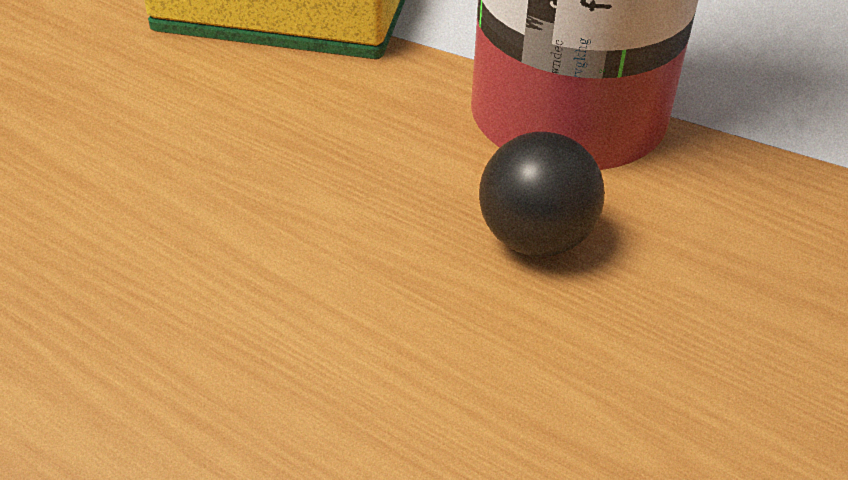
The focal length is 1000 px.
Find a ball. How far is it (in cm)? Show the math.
Location: (541, 194)
Edges: (479, 194), (604, 194)
Size in pixels = 604 - 479 = 125 px
True size ≈ 3.9 cm
Depth = focal length * true size / size in pixels = 1000 * 3.9 / 125 = 31.2 cm
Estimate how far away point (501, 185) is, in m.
0.304
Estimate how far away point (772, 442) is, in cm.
27.6
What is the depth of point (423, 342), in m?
0.299
